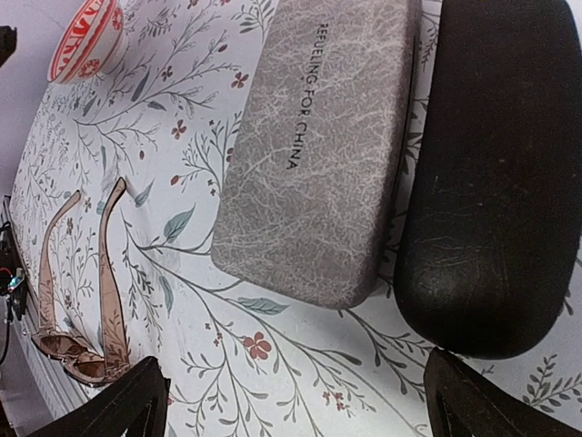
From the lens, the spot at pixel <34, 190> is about 0.347 metres away.
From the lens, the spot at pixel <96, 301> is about 0.221 metres away.
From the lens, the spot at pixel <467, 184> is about 0.083 metres away.
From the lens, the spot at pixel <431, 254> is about 0.089 metres away.
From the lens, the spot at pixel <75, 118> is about 0.299 metres away.
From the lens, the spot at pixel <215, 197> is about 0.172 metres away.
